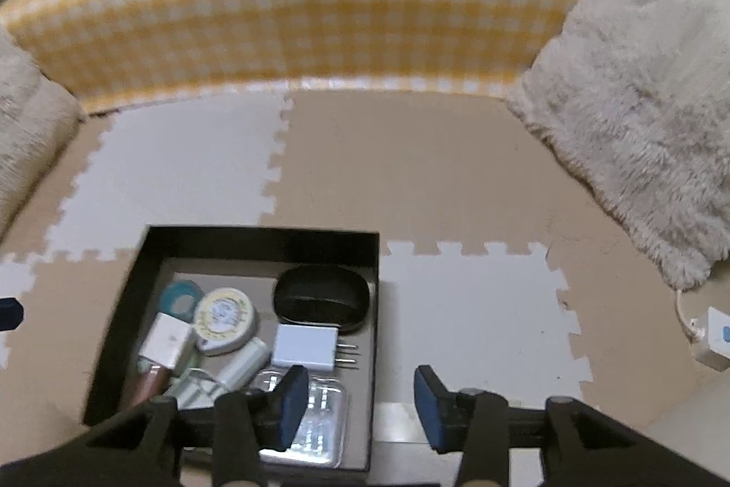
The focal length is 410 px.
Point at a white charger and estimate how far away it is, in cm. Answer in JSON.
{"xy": [305, 346], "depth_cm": 30.1}
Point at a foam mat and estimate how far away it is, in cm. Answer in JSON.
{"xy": [466, 309], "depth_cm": 35.1}
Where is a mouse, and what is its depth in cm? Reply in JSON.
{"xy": [321, 298], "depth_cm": 31.9}
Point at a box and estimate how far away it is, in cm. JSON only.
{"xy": [146, 253], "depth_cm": 31.0}
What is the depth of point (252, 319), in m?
0.322
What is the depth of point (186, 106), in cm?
53.1
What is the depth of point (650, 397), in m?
0.299
